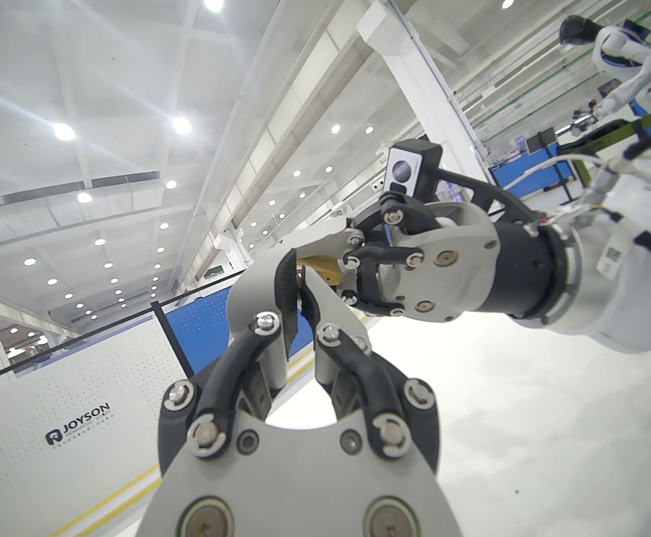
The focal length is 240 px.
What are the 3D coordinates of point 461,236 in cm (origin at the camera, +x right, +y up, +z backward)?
(7.9, 1.8, -12.2)

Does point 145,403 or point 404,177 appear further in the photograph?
point 145,403

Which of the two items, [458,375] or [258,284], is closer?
[258,284]

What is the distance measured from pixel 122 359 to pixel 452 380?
2.128 metres

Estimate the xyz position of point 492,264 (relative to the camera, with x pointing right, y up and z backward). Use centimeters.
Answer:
(9.9, 0.4, -12.7)

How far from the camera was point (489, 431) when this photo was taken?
246 mm

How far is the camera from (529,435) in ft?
0.716

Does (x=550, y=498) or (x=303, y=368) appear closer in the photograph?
(x=550, y=498)

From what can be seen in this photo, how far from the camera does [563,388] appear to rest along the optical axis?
245 mm

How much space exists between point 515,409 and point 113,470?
7.643 feet

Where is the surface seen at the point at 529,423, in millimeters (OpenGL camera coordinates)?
(228, -157, -230)

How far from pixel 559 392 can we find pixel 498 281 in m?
0.243

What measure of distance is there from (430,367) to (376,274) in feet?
1.130

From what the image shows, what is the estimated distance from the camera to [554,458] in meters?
0.186

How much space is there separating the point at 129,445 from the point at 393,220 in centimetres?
232.3

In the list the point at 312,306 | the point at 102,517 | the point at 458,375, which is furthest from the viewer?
the point at 102,517

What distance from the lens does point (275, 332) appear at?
8.2 cm

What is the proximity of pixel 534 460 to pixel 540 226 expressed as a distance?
0.710 ft

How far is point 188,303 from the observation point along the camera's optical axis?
6.770 feet

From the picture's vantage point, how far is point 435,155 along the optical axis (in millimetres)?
191

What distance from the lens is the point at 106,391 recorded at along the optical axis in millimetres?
1607

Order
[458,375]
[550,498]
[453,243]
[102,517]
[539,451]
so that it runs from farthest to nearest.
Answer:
1. [102,517]
2. [458,375]
3. [539,451]
4. [550,498]
5. [453,243]

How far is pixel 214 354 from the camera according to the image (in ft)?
6.766
